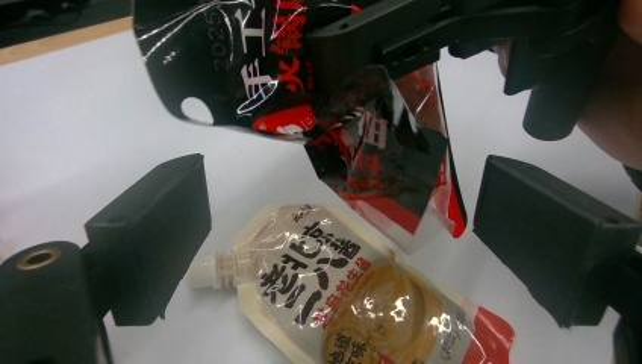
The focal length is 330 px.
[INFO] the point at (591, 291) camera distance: 68 mm.
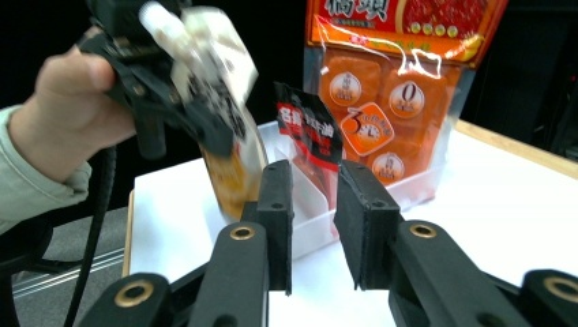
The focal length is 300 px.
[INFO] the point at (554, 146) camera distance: 1352 mm.
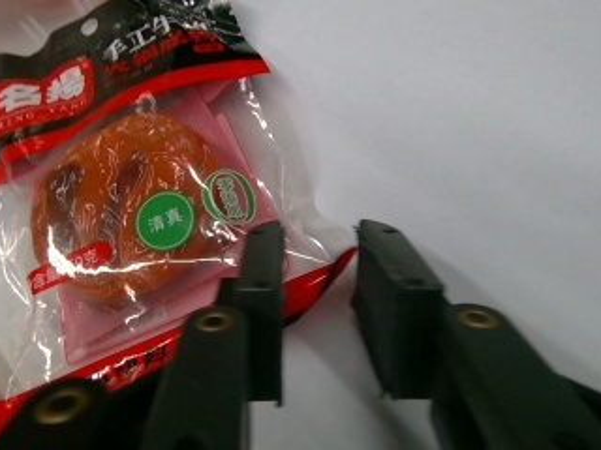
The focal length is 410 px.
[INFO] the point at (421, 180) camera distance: 126 mm.
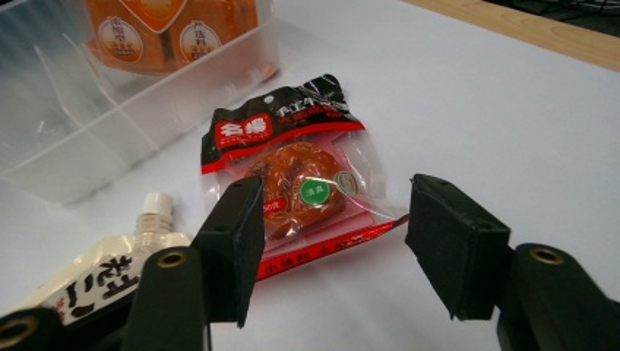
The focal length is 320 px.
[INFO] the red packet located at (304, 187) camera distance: 179 mm.
